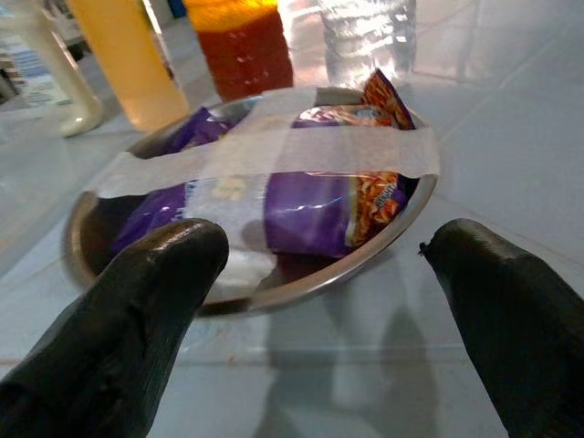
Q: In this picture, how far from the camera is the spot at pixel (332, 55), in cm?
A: Approximately 27.4 cm
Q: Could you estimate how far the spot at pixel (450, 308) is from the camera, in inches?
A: Approximately 4.1 in
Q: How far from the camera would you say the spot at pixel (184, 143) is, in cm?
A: Approximately 18.7 cm
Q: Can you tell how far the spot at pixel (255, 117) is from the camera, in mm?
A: Approximately 183 mm
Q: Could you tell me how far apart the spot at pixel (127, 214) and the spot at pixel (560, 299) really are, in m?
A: Approximately 0.156 m
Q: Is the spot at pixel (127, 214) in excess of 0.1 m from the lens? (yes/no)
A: Yes
